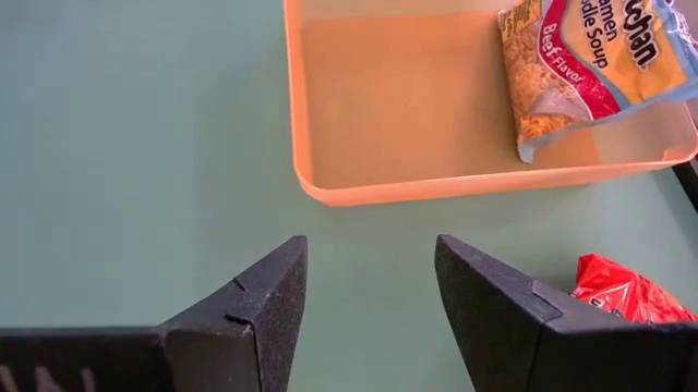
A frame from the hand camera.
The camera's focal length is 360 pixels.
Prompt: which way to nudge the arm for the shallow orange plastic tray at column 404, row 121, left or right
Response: right

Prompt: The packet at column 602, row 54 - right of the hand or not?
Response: yep

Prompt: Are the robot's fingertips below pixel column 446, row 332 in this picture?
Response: nope

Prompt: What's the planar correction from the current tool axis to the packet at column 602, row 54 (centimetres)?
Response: right 15.8 / up 6.2

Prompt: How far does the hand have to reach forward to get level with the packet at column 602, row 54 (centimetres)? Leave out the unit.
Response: 15.5

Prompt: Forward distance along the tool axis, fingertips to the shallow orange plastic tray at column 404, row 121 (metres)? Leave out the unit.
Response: 0.194

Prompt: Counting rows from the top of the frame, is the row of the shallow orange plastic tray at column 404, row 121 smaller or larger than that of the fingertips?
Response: smaller

